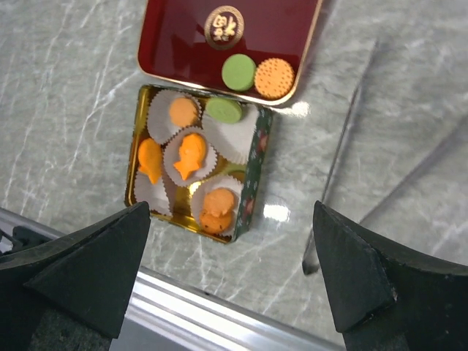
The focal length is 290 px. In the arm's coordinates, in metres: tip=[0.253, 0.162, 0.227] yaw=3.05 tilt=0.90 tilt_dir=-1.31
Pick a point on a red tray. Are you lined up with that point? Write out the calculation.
Red tray: pixel (176, 53)
Spot straight below the gripper: (309, 180)
Error right in the picture ≈ -0.184 m
Error up in the picture ≈ 0.174 m
Picture right, in the arm's axes = (cos(yaw), sin(yaw)) = (cos(3.05), sin(3.05)) = (-0.996, 0.091)
Picture up, in the arm's axes = (-sin(yaw), cos(yaw)) = (-0.091, -0.996)
Move = error right * picture right + error up * picture up = -0.184 * (-0.996, 0.091) + 0.174 * (-0.091, -0.996) = (0.167, -0.190) m
Target = tip + move = (0.253, 0.162) + (0.167, -0.190) = (0.420, -0.028) m
Distance to move = sqrt(0.167^2 + (-0.190)^2) = 0.253 m
Lined up (within 0.02 m)? 0.253 >= 0.02, so no
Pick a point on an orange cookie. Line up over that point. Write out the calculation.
Orange cookie: pixel (275, 73)
Spot straight below the gripper: (309, 180)
Error right in the picture ≈ -0.038 m
Error up in the picture ≈ 0.126 m
Picture right, in the arm's axes = (cos(yaw), sin(yaw)) = (cos(3.05), sin(3.05)) = (-0.996, 0.091)
Picture up, in the arm's axes = (-sin(yaw), cos(yaw)) = (-0.091, -0.996)
Move = error right * picture right + error up * picture up = -0.038 * (-0.996, 0.091) + 0.126 * (-0.091, -0.996) = (0.026, -0.129) m
Target = tip + move = (0.253, 0.162) + (0.026, -0.129) = (0.279, 0.033) m
Distance to move = sqrt(0.026^2 + (-0.129)^2) = 0.132 m
Already lined up (within 0.02 m)? 0.132 >= 0.02, so no
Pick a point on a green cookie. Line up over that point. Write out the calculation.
Green cookie: pixel (239, 67)
Spot straight below the gripper: (309, 180)
Error right in the picture ≈ -0.084 m
Error up in the picture ≈ 0.139 m
Picture right, in the arm's axes = (cos(yaw), sin(yaw)) = (cos(3.05), sin(3.05)) = (-0.996, 0.091)
Picture up, in the arm's axes = (-sin(yaw), cos(yaw)) = (-0.091, -0.996)
Move = error right * picture right + error up * picture up = -0.084 * (-0.996, 0.091) + 0.139 * (-0.091, -0.996) = (0.071, -0.146) m
Target = tip + move = (0.253, 0.162) + (0.071, -0.146) = (0.324, 0.016) m
Distance to move = sqrt(0.071^2 + (-0.146)^2) = 0.162 m
Already lined up (within 0.02 m)? 0.162 >= 0.02, so no
